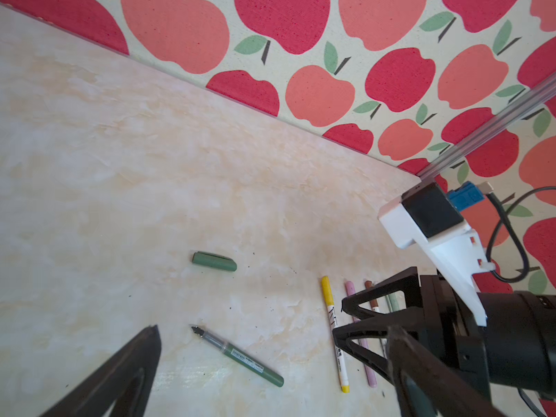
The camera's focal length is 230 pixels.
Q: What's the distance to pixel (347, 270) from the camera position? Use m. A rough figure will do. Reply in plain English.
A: Close to 0.43 m.
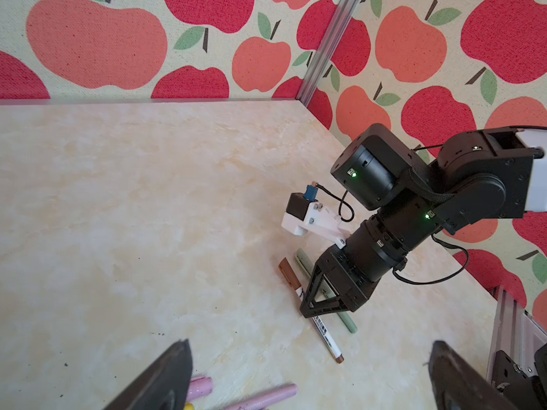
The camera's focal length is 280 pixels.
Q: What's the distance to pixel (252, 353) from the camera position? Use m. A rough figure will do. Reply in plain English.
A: Close to 0.32 m.
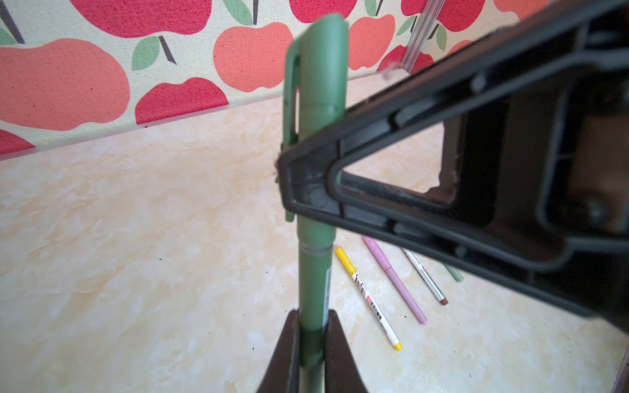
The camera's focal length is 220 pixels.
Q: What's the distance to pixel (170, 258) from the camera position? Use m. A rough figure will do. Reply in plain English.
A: Close to 0.30 m.
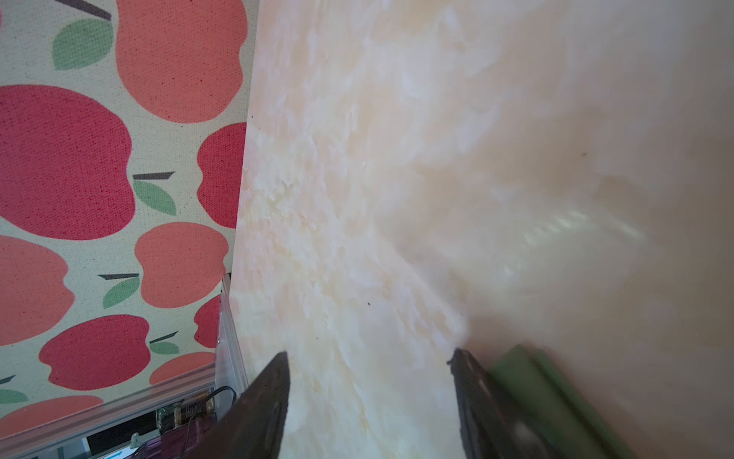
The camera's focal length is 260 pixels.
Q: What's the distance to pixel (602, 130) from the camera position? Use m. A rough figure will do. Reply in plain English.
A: Close to 0.07 m.
